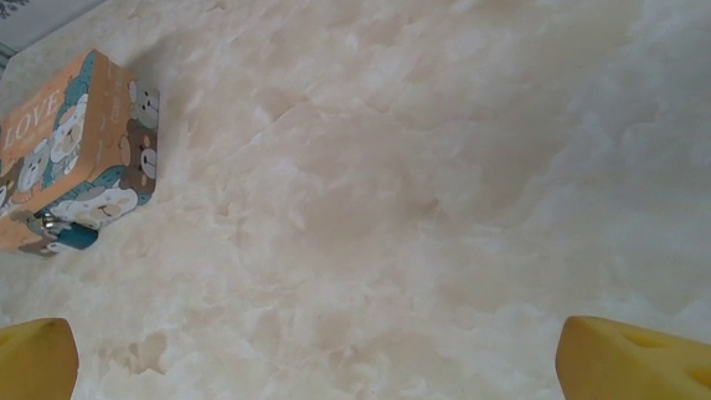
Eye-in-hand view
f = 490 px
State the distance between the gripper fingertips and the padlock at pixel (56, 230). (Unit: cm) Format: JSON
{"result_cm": 38.9}

